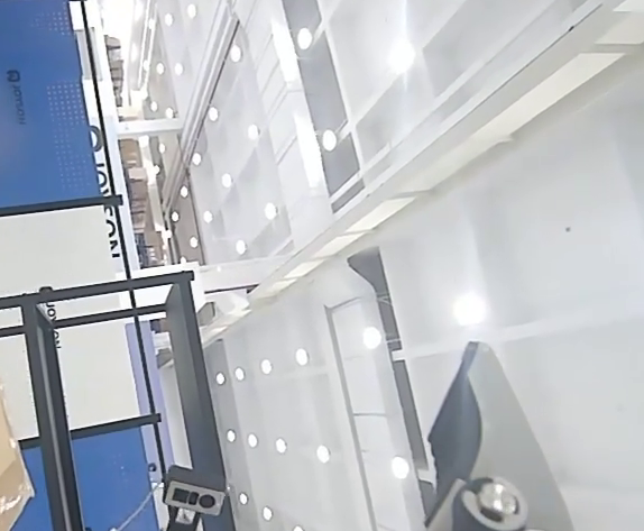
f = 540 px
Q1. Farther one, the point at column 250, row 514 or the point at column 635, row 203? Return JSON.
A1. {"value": "point at column 250, row 514"}

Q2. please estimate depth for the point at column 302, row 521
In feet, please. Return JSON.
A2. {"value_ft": 21.0}

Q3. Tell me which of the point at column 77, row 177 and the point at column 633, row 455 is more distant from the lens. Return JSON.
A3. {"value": "point at column 633, row 455"}

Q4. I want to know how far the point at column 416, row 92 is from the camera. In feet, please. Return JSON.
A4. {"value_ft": 17.6}

